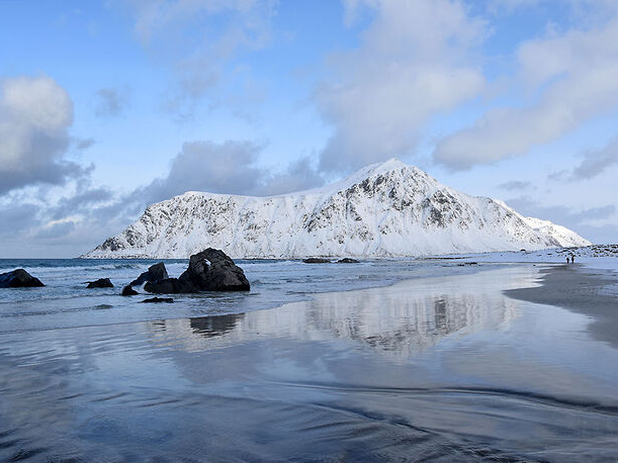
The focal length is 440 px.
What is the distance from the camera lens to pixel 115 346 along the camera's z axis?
9.75 m

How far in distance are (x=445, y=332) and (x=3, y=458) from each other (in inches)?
357

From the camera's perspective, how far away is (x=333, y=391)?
592 centimetres

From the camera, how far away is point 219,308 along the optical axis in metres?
18.1

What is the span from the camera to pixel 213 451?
12.9 feet

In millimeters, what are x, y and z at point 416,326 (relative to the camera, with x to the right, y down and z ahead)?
(2872, 2545, 11835)

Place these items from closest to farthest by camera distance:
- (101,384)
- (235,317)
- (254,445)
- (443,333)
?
(254,445), (101,384), (443,333), (235,317)

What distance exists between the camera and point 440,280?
35621 millimetres

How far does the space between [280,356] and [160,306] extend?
1213 centimetres

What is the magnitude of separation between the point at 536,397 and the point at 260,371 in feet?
13.1

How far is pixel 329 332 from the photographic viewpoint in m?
11.2

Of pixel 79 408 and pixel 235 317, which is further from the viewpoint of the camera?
pixel 235 317

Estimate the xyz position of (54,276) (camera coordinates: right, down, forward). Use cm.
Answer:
(-2730, 487, 4709)

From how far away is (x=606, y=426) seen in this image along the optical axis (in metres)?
4.41

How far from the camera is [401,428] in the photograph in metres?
4.44

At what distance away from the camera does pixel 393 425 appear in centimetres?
454

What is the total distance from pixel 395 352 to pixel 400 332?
247 centimetres

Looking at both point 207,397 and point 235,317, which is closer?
point 207,397

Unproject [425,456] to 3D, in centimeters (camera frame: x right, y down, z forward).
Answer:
(99, 192, 375)

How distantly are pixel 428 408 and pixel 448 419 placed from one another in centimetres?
37

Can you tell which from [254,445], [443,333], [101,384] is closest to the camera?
[254,445]

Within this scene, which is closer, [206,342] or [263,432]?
[263,432]

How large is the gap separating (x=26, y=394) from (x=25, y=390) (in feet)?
0.80
